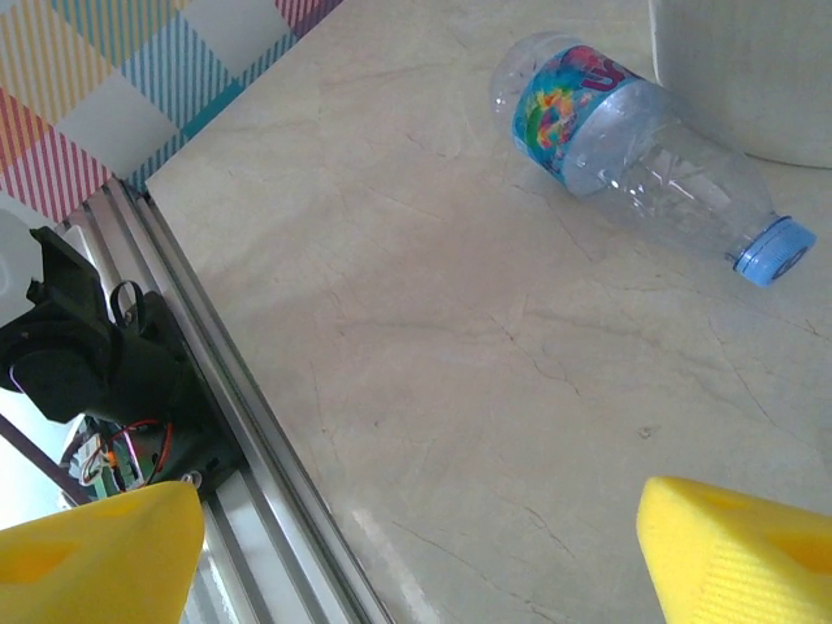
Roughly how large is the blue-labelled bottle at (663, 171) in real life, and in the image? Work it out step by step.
Physical size ≈ 19.1 cm
Endpoints: (501, 62), (796, 262)
Size in the image = √((796 - 501)² + (262 - 62)²) = 356 px
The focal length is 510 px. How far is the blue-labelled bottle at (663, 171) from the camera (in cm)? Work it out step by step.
Distance = focal length × physical size / size in the image = 510 × 19.1 / 356 = 27.4 cm
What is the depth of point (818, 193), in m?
0.272
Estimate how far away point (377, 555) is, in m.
0.281
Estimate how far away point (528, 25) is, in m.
0.417
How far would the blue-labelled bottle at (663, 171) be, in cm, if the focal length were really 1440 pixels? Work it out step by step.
Distance = focal length × physical size / size in the image = 1440 × 19.1 / 356 = 77.3 cm
